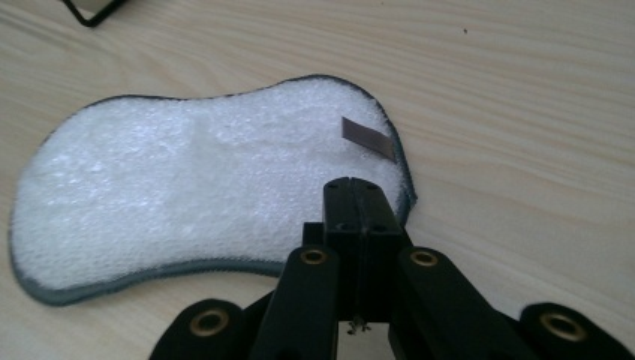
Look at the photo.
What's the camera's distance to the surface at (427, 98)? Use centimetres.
17.0cm
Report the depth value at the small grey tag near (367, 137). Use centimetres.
15.4cm
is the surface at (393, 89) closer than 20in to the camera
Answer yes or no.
Yes
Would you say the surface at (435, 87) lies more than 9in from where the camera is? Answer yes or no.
No
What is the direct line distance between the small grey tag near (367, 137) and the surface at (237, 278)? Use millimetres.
85mm
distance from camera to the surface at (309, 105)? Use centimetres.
16.1cm
